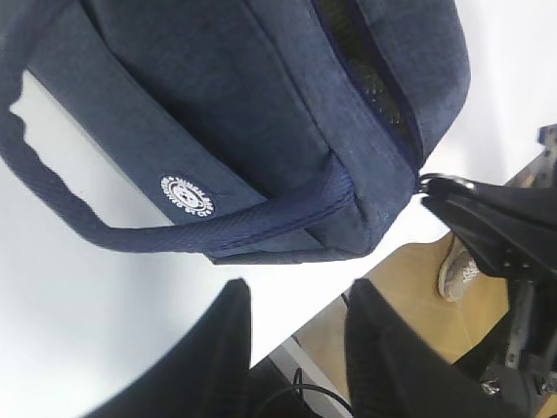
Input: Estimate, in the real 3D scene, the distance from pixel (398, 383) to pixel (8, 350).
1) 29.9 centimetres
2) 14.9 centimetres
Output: 1
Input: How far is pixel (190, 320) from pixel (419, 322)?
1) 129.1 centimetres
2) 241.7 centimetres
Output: 1
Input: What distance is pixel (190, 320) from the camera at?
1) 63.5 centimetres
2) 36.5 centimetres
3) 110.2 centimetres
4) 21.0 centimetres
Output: 2
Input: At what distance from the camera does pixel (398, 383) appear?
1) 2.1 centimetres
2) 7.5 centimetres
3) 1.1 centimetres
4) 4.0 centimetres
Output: 2
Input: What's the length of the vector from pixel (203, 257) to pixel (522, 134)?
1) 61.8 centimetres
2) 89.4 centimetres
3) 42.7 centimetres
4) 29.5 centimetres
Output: 3
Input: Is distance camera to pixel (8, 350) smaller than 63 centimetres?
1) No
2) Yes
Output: 2
